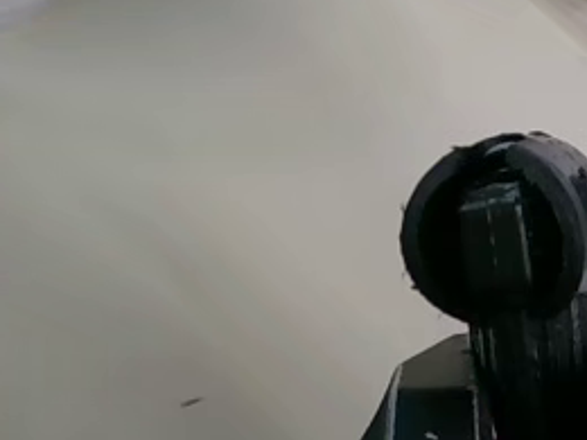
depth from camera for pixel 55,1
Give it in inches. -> 9 in.
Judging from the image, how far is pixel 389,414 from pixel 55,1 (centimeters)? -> 19 cm.
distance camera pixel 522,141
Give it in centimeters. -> 8 cm.
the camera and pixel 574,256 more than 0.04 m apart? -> Yes.
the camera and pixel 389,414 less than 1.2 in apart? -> No.
